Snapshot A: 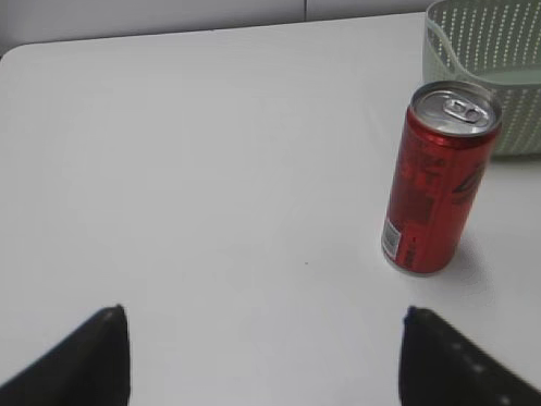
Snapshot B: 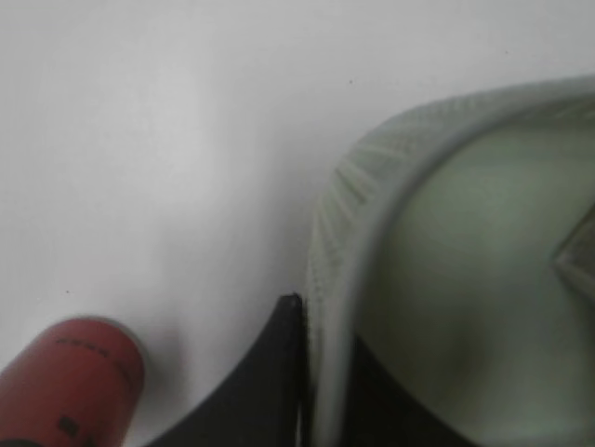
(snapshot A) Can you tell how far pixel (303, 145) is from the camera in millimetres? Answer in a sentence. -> Pixel (303, 145) is at a depth of 508 mm.
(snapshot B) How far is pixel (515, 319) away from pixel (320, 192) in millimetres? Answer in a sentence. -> The Euclidean distance from pixel (515, 319) to pixel (320, 192) measures 97 mm.
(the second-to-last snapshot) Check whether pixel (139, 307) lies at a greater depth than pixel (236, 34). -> no
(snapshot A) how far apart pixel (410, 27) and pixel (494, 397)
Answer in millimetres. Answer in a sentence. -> From pixel (410, 27) to pixel (494, 397) it is 639 mm.
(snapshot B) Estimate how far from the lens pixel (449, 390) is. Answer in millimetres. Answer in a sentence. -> The z-distance from the camera to pixel (449, 390) is 187 mm.
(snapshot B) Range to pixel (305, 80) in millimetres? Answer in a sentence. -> Pixel (305, 80) appears at a camera distance of 199 mm.
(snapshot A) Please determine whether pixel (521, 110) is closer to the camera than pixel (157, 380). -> no
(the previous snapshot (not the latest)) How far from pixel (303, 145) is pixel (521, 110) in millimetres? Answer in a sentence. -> The estimated distance from pixel (303, 145) to pixel (521, 110) is 185 mm.
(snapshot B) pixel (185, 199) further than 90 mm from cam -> yes
